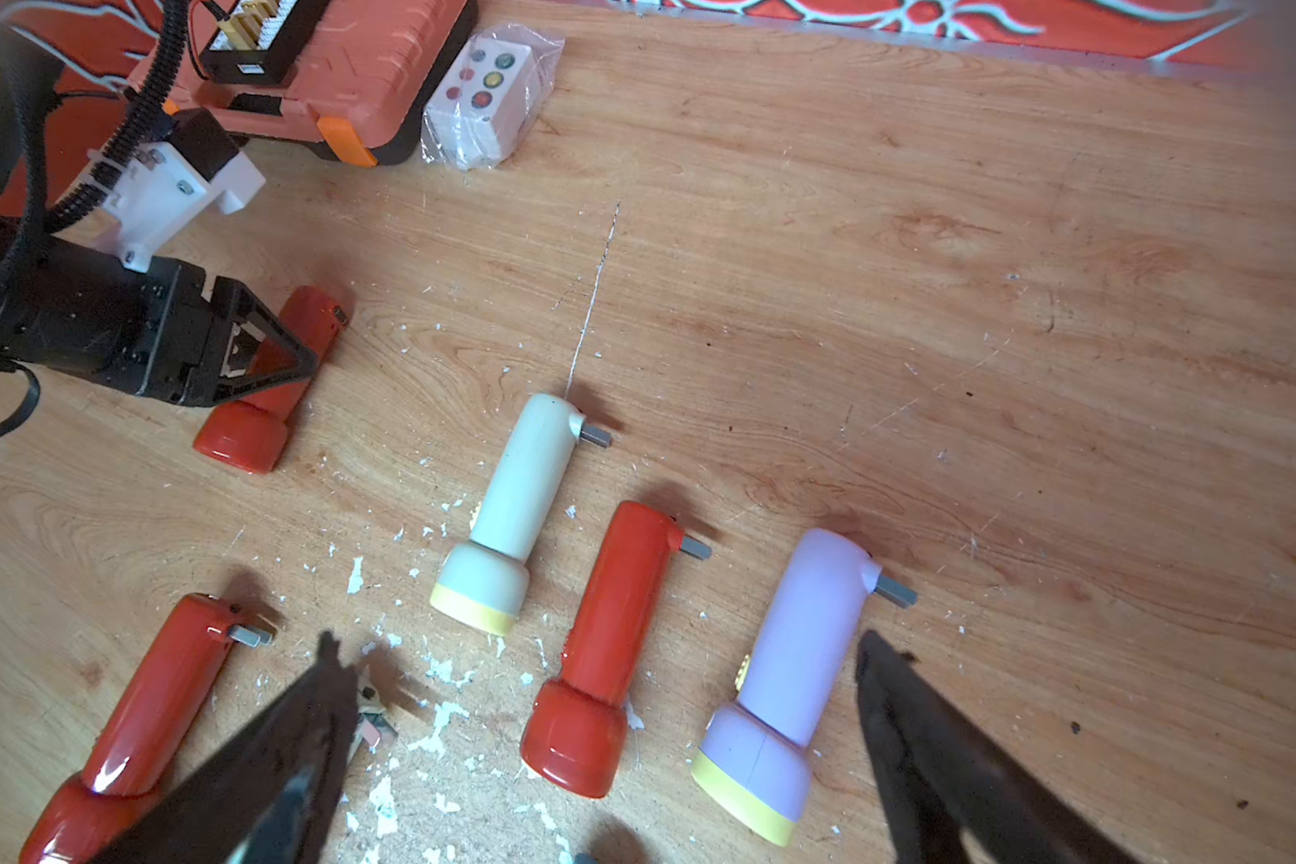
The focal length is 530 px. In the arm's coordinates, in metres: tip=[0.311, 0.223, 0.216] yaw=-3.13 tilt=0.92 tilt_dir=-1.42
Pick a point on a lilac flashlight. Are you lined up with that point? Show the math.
Lilac flashlight: pixel (753, 774)
Going straight down, the gripper lands at: (672, 663)
Offset right in the picture ≈ 0.034 m
Offset up in the picture ≈ -0.037 m
Picture right, in the arm's axes = (cos(yaw), sin(yaw)) = (cos(-3.13), sin(-3.13)) = (-1.000, -0.012)
Picture up, in the arm's axes = (-sin(yaw), cos(yaw)) = (0.012, -1.000)
Move = offset right × picture right + offset up × picture up = 0.034 × (-1.000, -0.012) + (-0.037) × (0.012, -1.000) = (-0.034, 0.037) m
Target = tip + move = (0.311, 0.223) + (-0.034, 0.037) = (0.277, 0.260) m
Length of the move = √((-0.034)² + 0.037²) = 0.050 m
Lined up (within 0.02 m)? 0.050 ≥ 0.02, so no
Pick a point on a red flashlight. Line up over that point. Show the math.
Red flashlight: pixel (575, 731)
Going straight down, the gripper lands at: (672, 663)
Offset right in the picture ≈ -0.042 m
Offset up in the picture ≈ -0.027 m
Picture right, in the arm's axes = (cos(yaw), sin(yaw)) = (cos(-3.13), sin(-3.13)) = (-1.000, -0.012)
Picture up, in the arm's axes = (-sin(yaw), cos(yaw)) = (0.012, -1.000)
Move = offset right × picture right + offset up × picture up = -0.042 × (-1.000, -0.012) + (-0.027) × (0.012, -1.000) = (0.042, 0.028) m
Target = tip + move = (0.311, 0.223) + (0.042, 0.028) = (0.353, 0.251) m
Length of the move = √(0.042² + 0.028²) = 0.050 m
Already lined up (within 0.02 m)? 0.050 ≥ 0.02, so no
